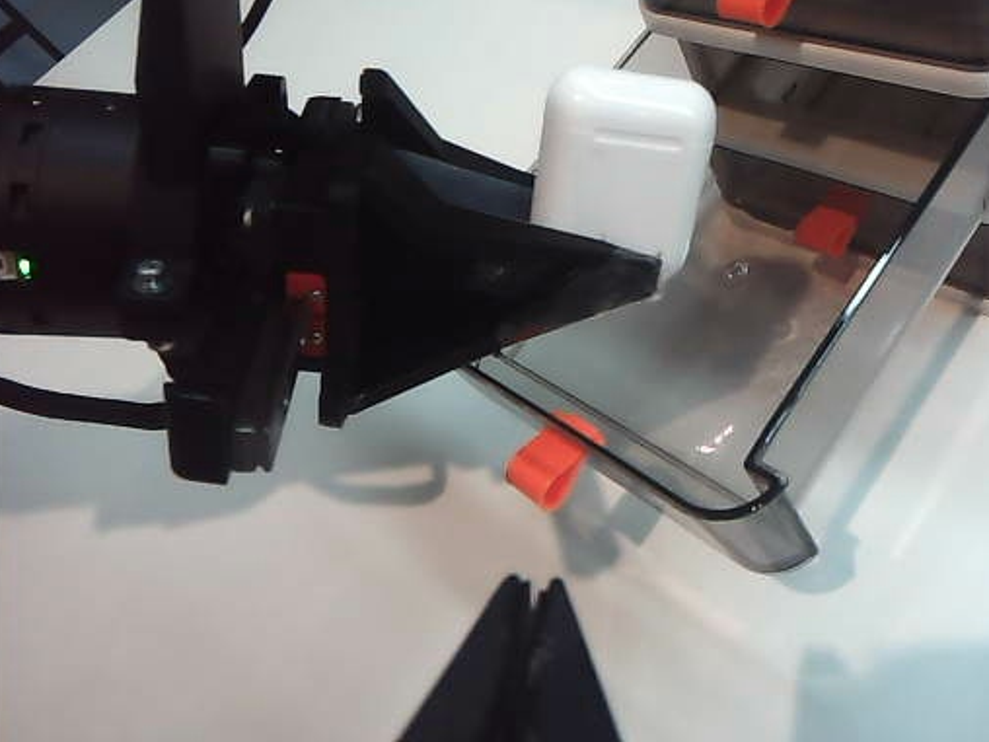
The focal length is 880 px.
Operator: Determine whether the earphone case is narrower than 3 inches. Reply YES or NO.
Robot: YES
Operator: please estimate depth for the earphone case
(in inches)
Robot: approximately 8.4 inches
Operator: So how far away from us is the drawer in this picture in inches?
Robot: approximately 7.9 inches
